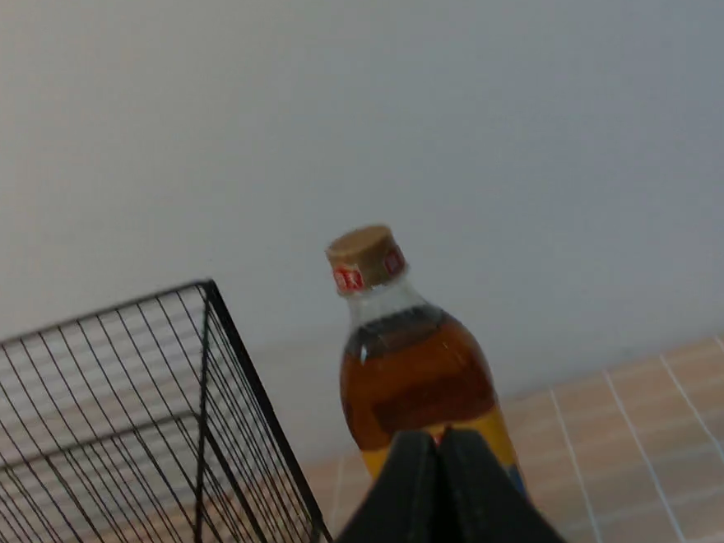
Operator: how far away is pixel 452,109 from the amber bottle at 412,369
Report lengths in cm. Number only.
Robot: 26.1
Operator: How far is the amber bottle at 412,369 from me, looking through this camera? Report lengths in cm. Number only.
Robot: 35.2
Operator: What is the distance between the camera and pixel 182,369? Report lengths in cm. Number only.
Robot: 63.3
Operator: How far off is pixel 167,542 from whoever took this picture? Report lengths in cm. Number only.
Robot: 65.8
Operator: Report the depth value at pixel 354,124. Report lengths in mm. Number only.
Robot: 555
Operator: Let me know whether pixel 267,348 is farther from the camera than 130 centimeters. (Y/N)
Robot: N
